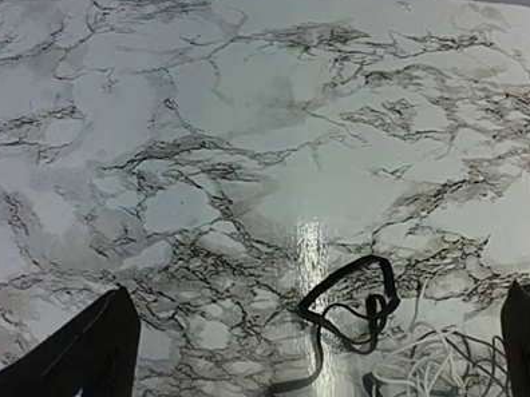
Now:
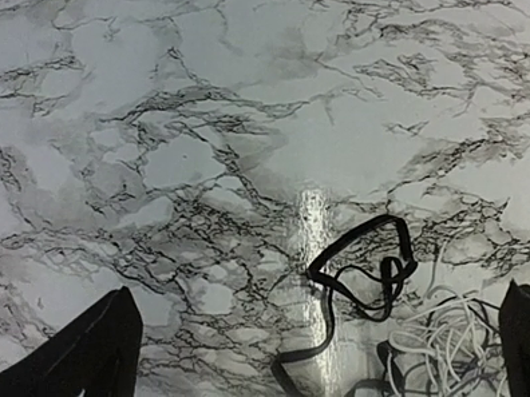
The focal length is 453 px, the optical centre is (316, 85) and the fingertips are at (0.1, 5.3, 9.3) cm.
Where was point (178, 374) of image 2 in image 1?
out of view
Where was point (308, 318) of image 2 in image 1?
[299, 352]
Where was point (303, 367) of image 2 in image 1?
[295, 395]
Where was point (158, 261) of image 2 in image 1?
[159, 300]
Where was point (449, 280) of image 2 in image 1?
[431, 314]
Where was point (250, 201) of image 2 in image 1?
[244, 244]
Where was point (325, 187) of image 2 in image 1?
[314, 230]
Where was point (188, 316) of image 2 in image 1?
[187, 350]
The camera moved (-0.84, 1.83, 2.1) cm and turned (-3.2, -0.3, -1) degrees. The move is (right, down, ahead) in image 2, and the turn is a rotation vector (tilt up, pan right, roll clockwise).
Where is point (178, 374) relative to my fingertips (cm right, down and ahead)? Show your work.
Same point in image 1: out of view, so can't triangulate
Estimated depth ≈ 23.2 cm
Right of the camera ≈ -8.5 cm
Down from the camera ≈ 18.0 cm
From the fingertips = (right, down, depth) - fingertips = (-8.5, 18.0, 23.2) - (0.1, 5.3, 9.3) = (-8.6, 12.7, 13.9) cm
Would closing now pinch that exact spot? no
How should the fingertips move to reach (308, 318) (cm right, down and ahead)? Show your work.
Same point in image 1: (299, 352)
Lens distortion: too large to triangulate
Estimated depth ≈ 26.3 cm
Right of the camera ≈ -0.5 cm
Down from the camera ≈ 14.9 cm
From the fingertips = (right, down, depth) - fingertips = (-0.5, 14.9, 26.3) - (0.1, 5.3, 9.3) = (-0.6, 9.6, 17.0) cm
Would closing now pinch that exact spot? no
